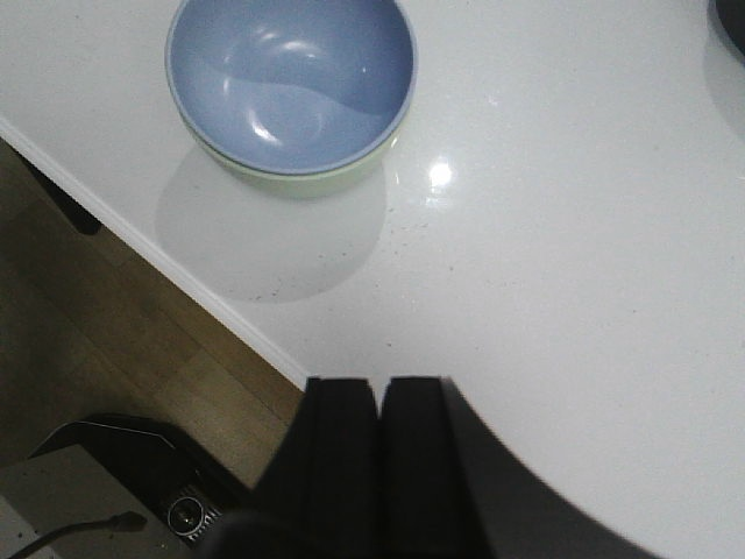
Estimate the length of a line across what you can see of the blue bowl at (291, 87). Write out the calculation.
Physical span ≈ 12.8 cm
Opposite edges: (170, 87), (412, 87)
Span in pixels = 412 - 170 = 242 px
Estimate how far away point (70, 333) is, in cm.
120.4
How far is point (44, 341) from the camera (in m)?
1.20
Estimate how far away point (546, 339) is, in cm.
33.3
